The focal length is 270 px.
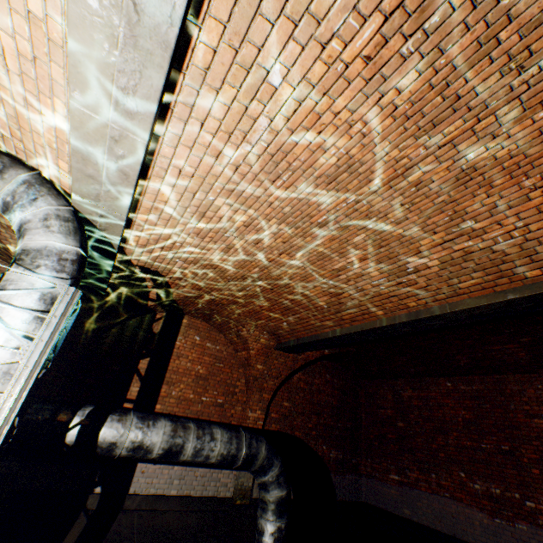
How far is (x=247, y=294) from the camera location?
5885 mm

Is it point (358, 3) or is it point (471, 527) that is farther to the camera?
point (471, 527)

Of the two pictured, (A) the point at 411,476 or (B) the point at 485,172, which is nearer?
(B) the point at 485,172

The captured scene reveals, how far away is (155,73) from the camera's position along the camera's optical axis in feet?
5.79

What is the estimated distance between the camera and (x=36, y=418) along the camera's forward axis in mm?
3642

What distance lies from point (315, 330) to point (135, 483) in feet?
17.0

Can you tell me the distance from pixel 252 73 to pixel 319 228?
2.04 m

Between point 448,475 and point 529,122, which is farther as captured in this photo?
point 448,475

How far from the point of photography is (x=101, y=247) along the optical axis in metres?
3.96

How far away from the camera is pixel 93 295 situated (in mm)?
5900

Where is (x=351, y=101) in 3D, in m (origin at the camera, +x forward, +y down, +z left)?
(2.12, -1.32, -0.62)

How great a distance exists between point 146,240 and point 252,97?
2713mm

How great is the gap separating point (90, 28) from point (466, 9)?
221cm

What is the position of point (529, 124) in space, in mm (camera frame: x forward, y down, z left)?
(2143, -1152, -2015)

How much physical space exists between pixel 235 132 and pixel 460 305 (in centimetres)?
387

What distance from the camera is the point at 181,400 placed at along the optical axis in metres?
7.09

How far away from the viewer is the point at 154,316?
291 inches

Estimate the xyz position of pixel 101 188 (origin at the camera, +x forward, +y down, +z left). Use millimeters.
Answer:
(2834, -858, 1752)

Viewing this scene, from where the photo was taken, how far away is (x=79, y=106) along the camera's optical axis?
2.05 m

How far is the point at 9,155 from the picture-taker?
296 cm

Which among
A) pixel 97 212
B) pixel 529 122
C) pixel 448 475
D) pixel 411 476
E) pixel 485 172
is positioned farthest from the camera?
pixel 411 476

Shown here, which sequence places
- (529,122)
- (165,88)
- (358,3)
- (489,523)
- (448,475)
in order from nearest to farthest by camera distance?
(358,3), (165,88), (529,122), (489,523), (448,475)

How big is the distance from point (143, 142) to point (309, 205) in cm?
184
